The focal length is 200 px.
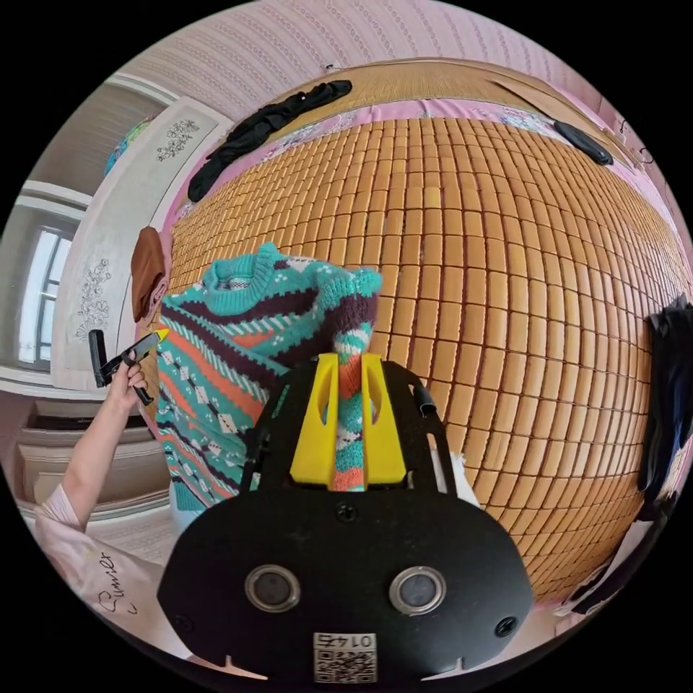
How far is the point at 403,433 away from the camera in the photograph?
72 mm

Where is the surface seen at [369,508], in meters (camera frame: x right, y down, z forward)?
(0.006, 0.041, 0.044)

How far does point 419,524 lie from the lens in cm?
4.0

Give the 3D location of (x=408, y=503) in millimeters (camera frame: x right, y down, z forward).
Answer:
(16, 40, 45)

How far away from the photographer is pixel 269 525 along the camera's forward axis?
1.55 inches

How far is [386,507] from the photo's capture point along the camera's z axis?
0.044 meters

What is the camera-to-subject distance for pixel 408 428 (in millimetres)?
74

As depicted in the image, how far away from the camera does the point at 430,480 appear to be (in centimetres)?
5.6

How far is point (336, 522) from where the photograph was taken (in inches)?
1.63

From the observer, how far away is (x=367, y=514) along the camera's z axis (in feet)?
0.142

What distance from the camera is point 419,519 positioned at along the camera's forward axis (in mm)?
41

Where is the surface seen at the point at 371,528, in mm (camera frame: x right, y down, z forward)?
(6, 44, 40)
